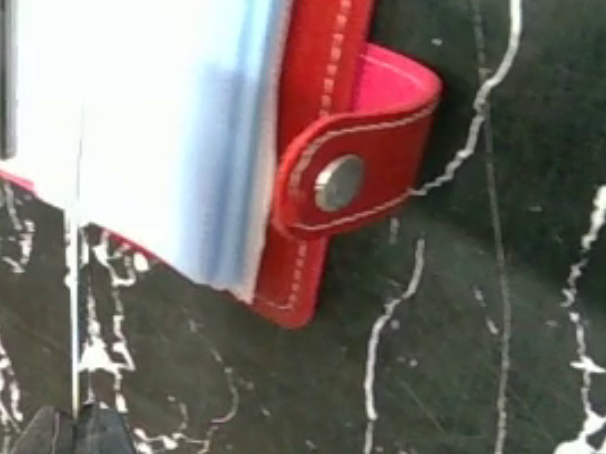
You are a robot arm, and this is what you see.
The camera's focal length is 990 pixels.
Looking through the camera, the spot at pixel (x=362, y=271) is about 20.4 centimetres away.
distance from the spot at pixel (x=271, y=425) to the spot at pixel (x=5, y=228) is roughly 9.6 centimetres
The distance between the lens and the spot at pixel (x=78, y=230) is 25.1 centimetres.
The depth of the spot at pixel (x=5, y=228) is 26.9 centimetres.
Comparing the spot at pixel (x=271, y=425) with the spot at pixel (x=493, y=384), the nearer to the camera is the spot at pixel (x=493, y=384).
